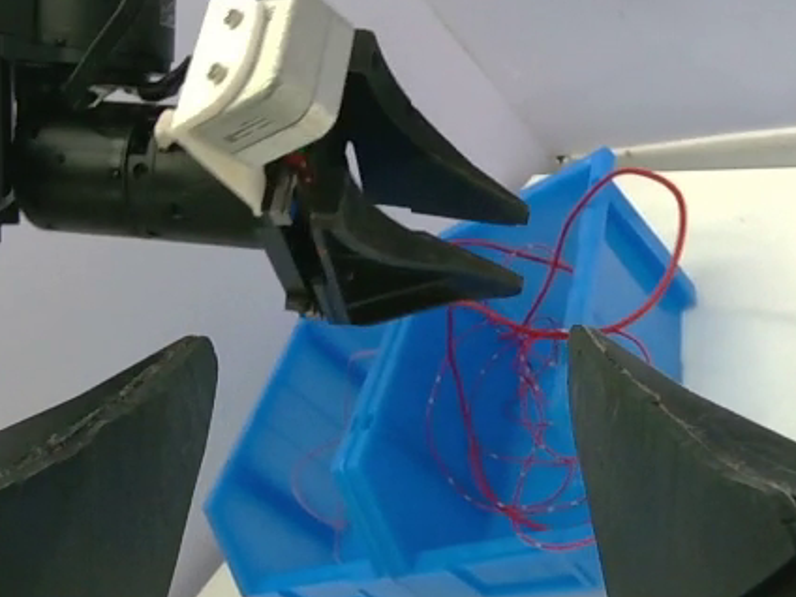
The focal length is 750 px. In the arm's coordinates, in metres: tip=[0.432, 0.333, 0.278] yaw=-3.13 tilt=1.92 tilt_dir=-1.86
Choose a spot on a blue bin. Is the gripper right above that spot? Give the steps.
Blue bin: pixel (413, 541)
Spot straight below the gripper: below the image
Offset right in the image ≈ -0.146 m
Offset up in the image ≈ 0.185 m
Image right, in the arm's axes = (cos(yaw), sin(yaw)) = (cos(-3.13), sin(-3.13)) = (-1.000, -0.012)
Image up, in the arm's axes = (-sin(yaw), cos(yaw)) = (0.012, -1.000)
Move = offset right × image right + offset up × image up = -0.146 × (-1.000, -0.012) + 0.185 × (0.012, -1.000) = (0.148, -0.183) m
Goal = tip + move = (0.432, 0.333) + (0.148, -0.183) = (0.580, 0.150) m
Length of the move = √(0.148² + (-0.183)²) = 0.235 m
Lined up (within 0.02 m)? 0.235 ≥ 0.02, so no
